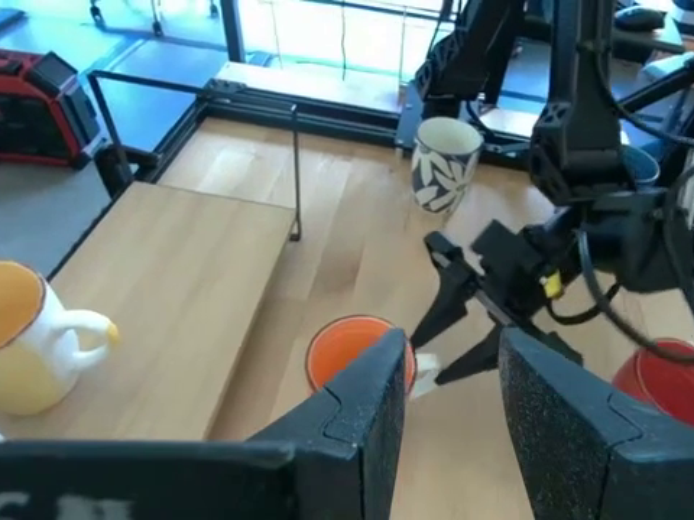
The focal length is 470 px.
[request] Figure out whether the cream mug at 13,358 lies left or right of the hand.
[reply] Pretty sure it's left.
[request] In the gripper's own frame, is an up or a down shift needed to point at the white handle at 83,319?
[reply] It's down in the gripper's frame.
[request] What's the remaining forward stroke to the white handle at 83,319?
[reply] About 200 millimetres, forward only.
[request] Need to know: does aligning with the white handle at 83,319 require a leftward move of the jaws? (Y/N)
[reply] Y
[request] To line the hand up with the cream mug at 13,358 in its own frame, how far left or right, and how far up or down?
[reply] It's 266 millimetres left and 104 millimetres down in the gripper's frame.
